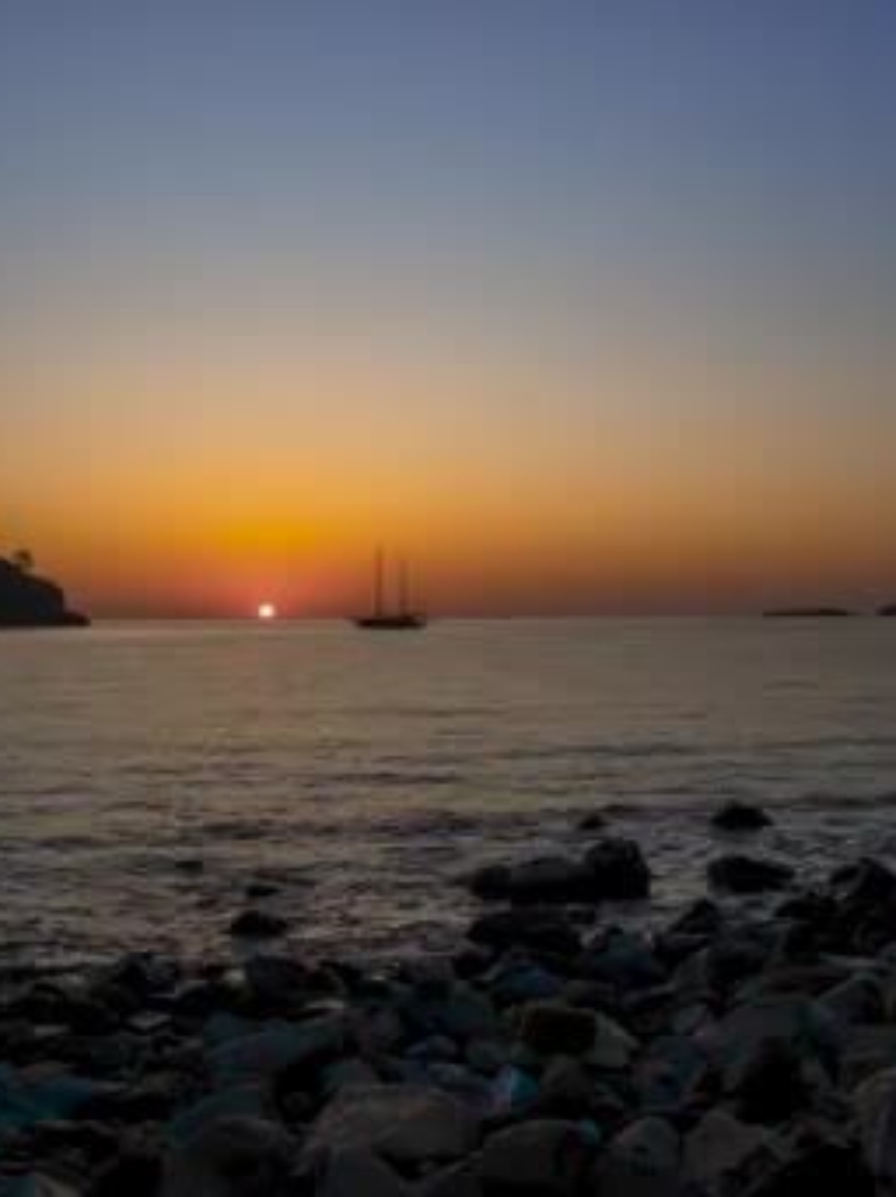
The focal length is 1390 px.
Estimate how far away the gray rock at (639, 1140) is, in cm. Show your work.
Edges: (608, 1141), (678, 1158)
Actual size ~ 32.2 cm
Size in the image = sqrt((678 - 608)**2 + (1158 - 1141)**2) = 72 px
Depth = focal length * actual size / size in the image = 1390 * 32.2 / 72 = 621.6 cm
